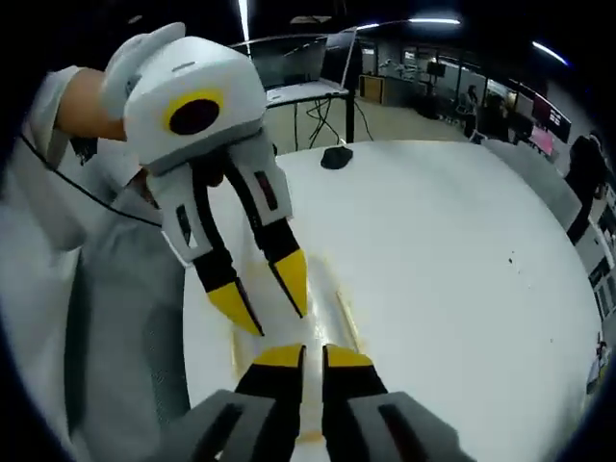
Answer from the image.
Operator: Compare the depth of pixel (314, 89) and pixel (218, 113); which is closer to the camera?
Robot: pixel (218, 113)
Operator: Can you tell if the table at pixel (451, 278) is closer to the camera than pixel (227, 79)? True or false?
Robot: false
Operator: Can you tell how far the container at pixel (323, 319) is from the camera? Measure in mm. Leave out the unit.
Robot: 242
Operator: Distance from camera: which is greater, pixel (286, 146) or pixel (439, 336)?
Robot: pixel (286, 146)
Operator: So how far away from us is pixel (289, 211) in this picture? Measure in mm. Leave out the unit.
Robot: 130
